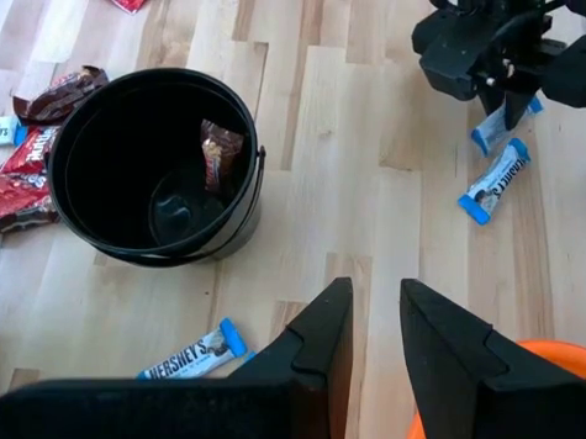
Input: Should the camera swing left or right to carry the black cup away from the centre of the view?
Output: right
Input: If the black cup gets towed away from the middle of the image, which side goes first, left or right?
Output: left
